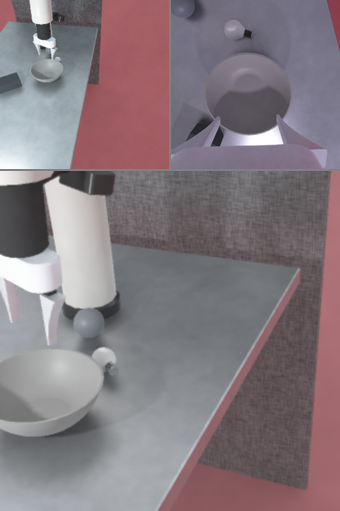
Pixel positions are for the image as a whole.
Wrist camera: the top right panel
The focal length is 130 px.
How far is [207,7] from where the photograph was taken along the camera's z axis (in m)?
0.230

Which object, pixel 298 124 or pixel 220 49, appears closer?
pixel 220 49

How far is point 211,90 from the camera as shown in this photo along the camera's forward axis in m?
0.237

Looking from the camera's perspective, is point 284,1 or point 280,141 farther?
point 280,141

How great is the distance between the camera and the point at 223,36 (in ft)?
0.799

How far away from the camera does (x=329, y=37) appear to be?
0.793 feet

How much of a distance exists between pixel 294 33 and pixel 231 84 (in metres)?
0.153

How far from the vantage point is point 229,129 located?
9.63 inches

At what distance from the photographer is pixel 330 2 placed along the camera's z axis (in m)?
0.766

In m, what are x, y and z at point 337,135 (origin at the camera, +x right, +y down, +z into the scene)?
(0.187, 0.117, 0.302)

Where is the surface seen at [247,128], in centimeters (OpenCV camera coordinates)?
(-1.4, 8.5, 25.6)

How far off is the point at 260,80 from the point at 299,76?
7.8cm

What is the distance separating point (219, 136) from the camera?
0.964 ft

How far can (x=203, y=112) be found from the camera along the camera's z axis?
0.948 feet

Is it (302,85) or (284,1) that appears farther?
(302,85)

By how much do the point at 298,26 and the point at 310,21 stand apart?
0.075 ft
